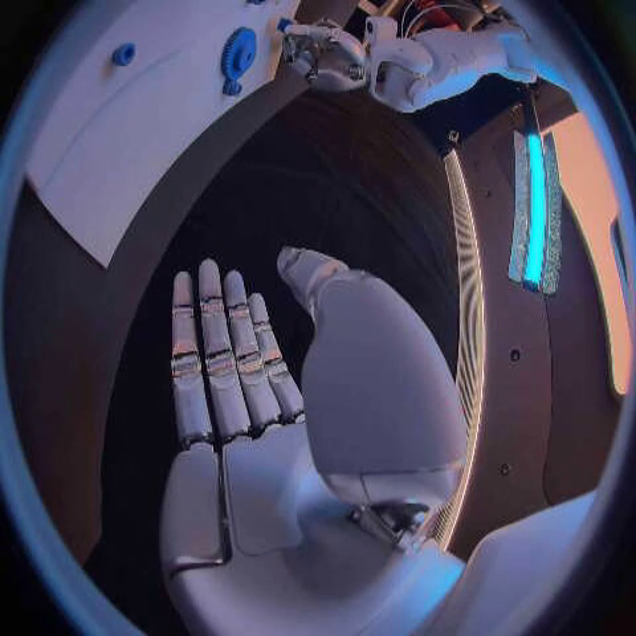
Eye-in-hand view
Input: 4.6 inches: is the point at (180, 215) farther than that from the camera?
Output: Yes.
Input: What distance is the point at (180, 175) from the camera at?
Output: ~0.183 metres.
